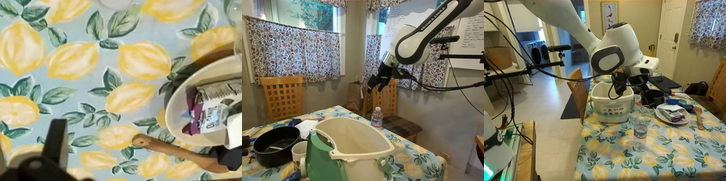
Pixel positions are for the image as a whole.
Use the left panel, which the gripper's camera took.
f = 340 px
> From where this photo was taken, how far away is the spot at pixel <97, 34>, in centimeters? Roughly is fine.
45 cm.
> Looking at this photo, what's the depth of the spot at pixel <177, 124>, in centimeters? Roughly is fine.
58 cm.
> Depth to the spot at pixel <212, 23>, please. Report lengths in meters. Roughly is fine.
0.47 m.
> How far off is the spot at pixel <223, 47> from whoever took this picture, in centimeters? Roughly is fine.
51 cm.
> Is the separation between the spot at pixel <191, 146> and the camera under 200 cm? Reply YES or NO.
YES.
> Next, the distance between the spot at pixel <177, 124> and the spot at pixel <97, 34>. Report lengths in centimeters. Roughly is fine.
23 cm.
